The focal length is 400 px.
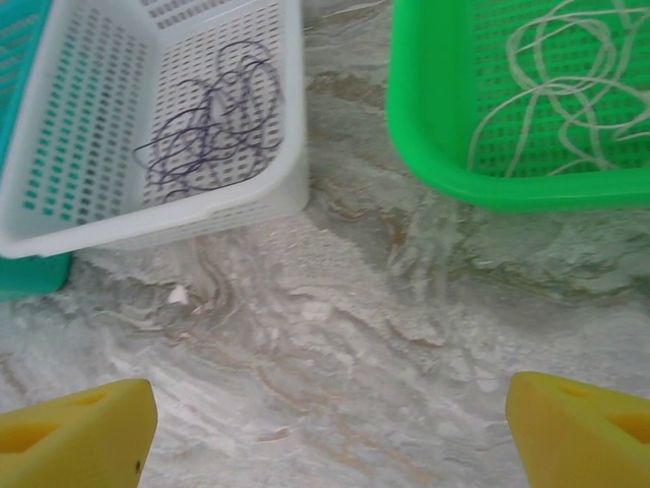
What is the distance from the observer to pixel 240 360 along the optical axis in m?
0.307

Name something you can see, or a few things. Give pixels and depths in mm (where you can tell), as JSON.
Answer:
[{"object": "dark purple cable", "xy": [208, 133]}, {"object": "white basket", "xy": [153, 229], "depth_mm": 245}, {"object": "green basket", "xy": [427, 153], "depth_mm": 203}, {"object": "whitish cable", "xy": [559, 92]}]

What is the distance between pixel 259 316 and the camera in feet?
1.030

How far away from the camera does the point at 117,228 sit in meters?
0.252

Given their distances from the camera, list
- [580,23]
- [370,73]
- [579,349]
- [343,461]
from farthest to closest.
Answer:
[370,73]
[580,23]
[343,461]
[579,349]

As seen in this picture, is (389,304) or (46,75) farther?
(46,75)

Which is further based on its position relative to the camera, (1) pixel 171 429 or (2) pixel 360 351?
(1) pixel 171 429

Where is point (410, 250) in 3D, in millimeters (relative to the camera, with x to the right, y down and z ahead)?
(61, 4, 289)

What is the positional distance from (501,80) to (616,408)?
11.43 inches

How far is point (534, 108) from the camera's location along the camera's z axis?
28.5cm

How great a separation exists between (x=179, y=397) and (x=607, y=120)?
373 mm

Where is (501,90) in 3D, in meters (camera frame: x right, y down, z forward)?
(0.133, -0.117, 0.300)

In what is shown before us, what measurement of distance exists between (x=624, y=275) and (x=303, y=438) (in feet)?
0.752

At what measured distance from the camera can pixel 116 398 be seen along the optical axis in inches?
3.15

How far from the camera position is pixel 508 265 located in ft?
0.858

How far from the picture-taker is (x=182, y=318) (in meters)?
0.339

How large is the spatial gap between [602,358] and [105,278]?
413 millimetres

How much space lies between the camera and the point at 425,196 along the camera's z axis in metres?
0.299
